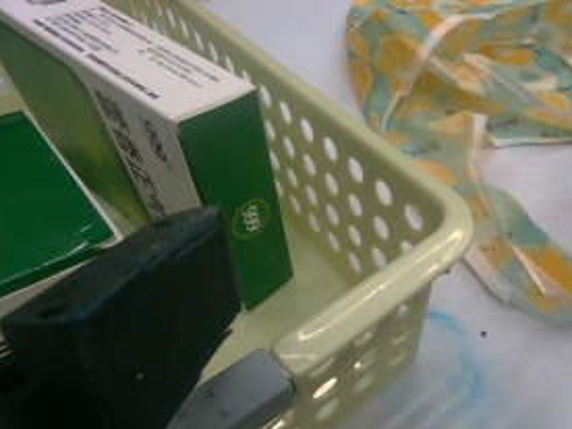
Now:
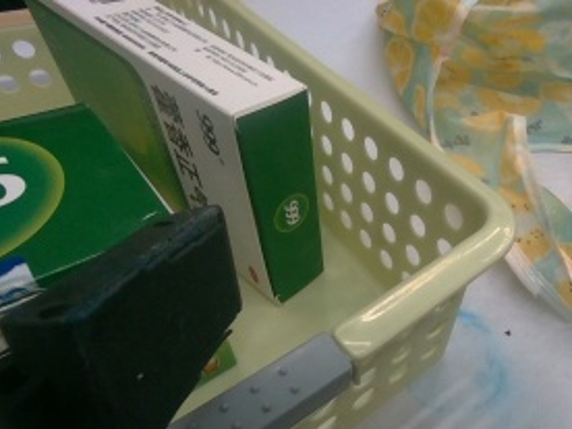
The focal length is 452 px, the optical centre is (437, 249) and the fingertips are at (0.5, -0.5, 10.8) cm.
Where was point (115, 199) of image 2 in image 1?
[47, 212]
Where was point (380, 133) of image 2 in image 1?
[337, 133]
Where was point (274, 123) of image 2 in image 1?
[222, 126]
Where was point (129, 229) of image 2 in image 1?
[63, 243]
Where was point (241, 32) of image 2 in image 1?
[199, 33]
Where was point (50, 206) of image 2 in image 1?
out of view
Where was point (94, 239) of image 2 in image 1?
[23, 255]
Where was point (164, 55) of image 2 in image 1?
[103, 58]
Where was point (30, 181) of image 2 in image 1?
out of view
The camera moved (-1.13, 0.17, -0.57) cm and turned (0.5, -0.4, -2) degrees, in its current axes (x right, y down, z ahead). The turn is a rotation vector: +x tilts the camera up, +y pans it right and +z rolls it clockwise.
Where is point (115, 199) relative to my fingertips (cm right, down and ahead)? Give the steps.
In image 1: (47, 212)
Lens distortion: small
Without the rotation = (47, 212) rotated by (-0.5, 0.4, 2) degrees = (54, 203)
Parallax in x = 54 - 115 = -61 px
Pixels from centre = 54 - 437 = -383 px
Depth = (focal length * move right - pixels from centre * move ahead) / parallax = (452 * (-1.13) - (-383) * (-0.57)) / (-61) = (-510.76 - 218.31) / (-61) = -729.07 / (-61) = 12.0 cm
Right of the camera: about -8.7 cm
Down from the camera: about -1.3 cm
From the fingertips = (right, down, depth) - fingertips = (-8.7, -1.3, 12.0) - (0.5, -0.5, 10.8) = (-9.2, -0.8, 1.2) cm
Between the fingers? no
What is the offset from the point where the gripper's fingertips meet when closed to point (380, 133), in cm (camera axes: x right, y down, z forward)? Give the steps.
In image 1: (337, 133)
Lens distortion: small
Without the rotation = (337, 133) rotated by (-0.5, 0.4, 2) degrees = (345, 134)
Parallax in x = 345 - 380 = -35 px
Pixels from centre = 345 - 437 = -92 px
Depth = (focal length * move right - pixels from centre * move ahead) / parallax = (452 * (-1.13) - (-92) * (-0.57)) / (-35) = (-510.76 - 52.44) / (-35) = -563.2 / (-35) = 16.1 cm
Right of the camera = (x - centre x) * depth / focal length = (380 - 437) * 16.1 / 452 = -2.0 cm
Down from the camera = (y - centre y) * depth / focal length = (133 - 249) * 16.1 / 452 = -4.1 cm
From the fingertips = (right, down, depth) - fingertips = (-2.0, -4.1, 16.1) - (0.5, -0.5, 10.8) = (-2.5, -3.6, 5.3) cm
Between the fingers? no
